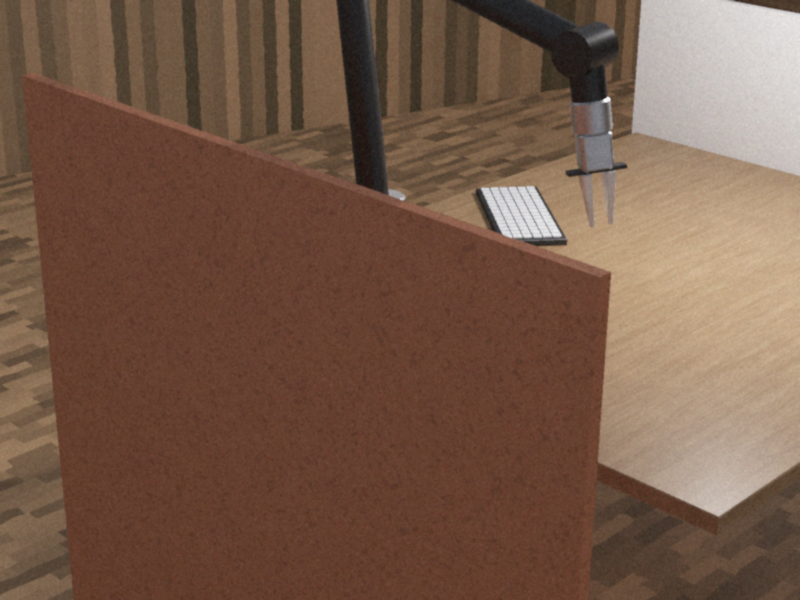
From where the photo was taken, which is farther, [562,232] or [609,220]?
[562,232]

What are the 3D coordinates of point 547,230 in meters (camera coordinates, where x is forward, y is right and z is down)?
(2.860, 0.285, -0.134)

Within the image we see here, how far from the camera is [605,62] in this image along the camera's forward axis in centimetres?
206.5

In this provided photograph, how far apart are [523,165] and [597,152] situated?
3225 millimetres

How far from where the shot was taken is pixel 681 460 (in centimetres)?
209.0

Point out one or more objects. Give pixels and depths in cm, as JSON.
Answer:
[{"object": "keyboard", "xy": [521, 215], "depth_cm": 294.3}]

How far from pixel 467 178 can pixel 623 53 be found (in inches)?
58.73

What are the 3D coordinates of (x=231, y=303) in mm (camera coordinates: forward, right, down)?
(2055, -234, 5)

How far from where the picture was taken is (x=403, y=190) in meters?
5.05

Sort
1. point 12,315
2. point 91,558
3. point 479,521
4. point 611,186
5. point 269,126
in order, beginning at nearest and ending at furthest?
point 479,521, point 611,186, point 91,558, point 12,315, point 269,126

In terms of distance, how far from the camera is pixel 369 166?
2362 millimetres

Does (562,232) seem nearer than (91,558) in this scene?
No

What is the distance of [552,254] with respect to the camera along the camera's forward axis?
1622mm

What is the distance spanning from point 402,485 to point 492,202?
1.20 meters

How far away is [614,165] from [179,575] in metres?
0.95

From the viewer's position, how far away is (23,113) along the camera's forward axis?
201.08 inches

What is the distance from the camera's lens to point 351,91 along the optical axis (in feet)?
7.64

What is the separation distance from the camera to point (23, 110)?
5.10 metres
